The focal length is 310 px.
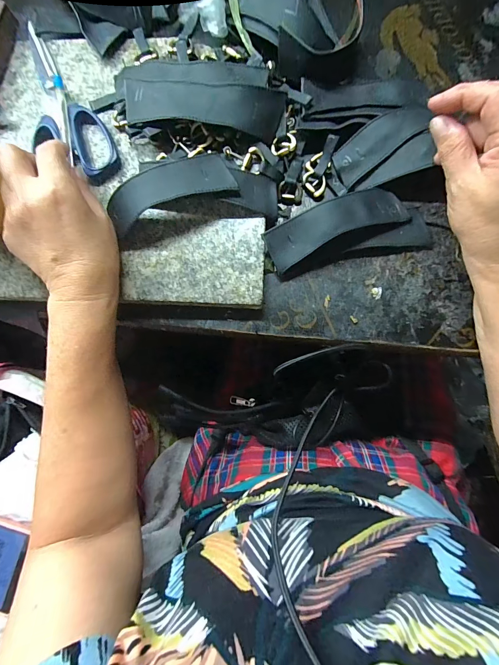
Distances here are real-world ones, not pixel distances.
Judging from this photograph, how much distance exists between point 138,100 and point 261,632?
40.9 cm

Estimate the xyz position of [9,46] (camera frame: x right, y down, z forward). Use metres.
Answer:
(-0.245, -0.292, 0.312)

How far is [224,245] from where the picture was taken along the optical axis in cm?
28.5

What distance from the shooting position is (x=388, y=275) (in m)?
0.290

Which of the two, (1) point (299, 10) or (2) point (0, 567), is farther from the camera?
(2) point (0, 567)

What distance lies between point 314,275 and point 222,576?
0.831ft

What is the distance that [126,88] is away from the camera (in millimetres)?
278

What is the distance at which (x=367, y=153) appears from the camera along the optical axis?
11.30 inches

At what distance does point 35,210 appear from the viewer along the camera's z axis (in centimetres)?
22.5

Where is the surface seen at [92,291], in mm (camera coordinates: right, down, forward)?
(-126, -33, 246)

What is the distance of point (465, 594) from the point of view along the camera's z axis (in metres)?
0.178

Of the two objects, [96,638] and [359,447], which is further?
[359,447]

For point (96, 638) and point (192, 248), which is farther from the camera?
point (192, 248)

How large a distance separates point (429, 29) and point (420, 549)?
0.474m

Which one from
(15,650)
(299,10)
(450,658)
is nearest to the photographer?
(450,658)

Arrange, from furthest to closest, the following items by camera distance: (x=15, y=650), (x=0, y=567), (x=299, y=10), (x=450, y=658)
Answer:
(x=0, y=567) > (x=299, y=10) > (x=15, y=650) > (x=450, y=658)

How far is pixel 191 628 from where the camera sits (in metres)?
0.186

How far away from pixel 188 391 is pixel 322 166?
2.729 ft

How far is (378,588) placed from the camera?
18.8cm

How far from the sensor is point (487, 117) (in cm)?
20.3

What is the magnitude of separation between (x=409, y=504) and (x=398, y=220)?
0.272m

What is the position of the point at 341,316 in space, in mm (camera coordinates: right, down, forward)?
(87, -15, 289)

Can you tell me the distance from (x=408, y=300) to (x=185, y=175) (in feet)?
0.756
